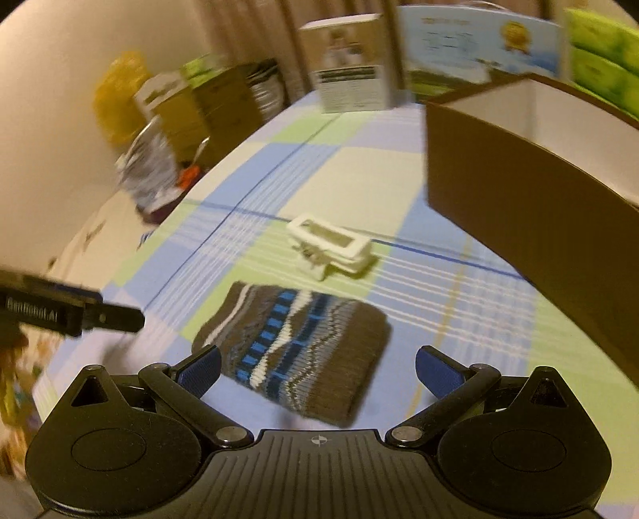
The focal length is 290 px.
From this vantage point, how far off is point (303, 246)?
roughly 27.6 cm
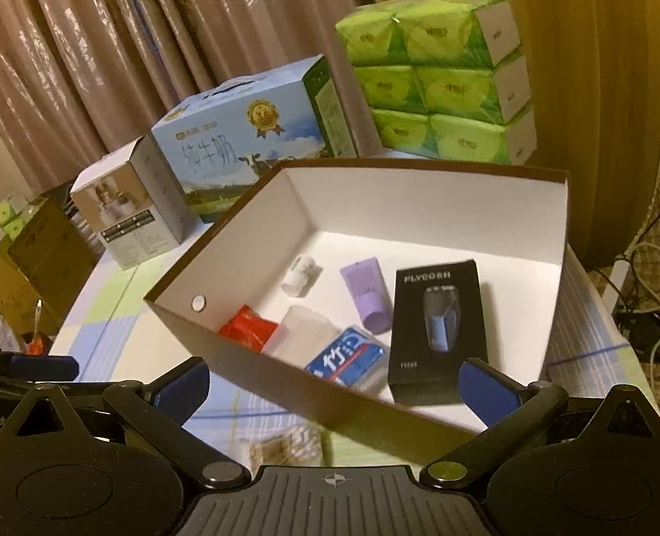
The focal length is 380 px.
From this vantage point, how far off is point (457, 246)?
roughly 41.9 cm
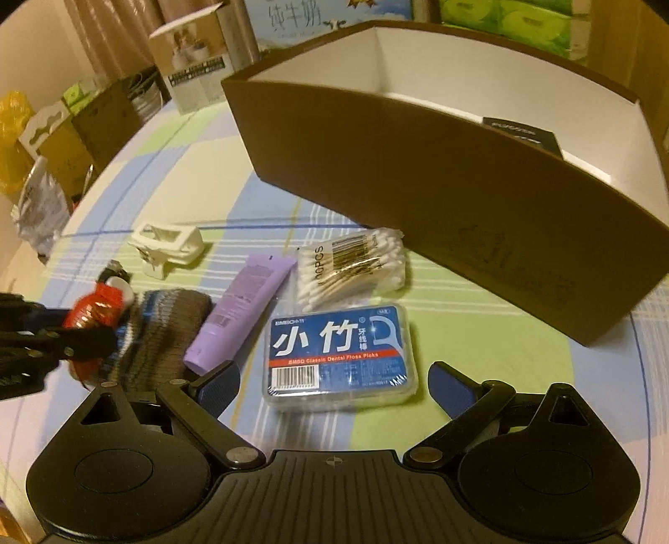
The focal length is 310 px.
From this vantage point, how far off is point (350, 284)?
roughly 20.6 cm
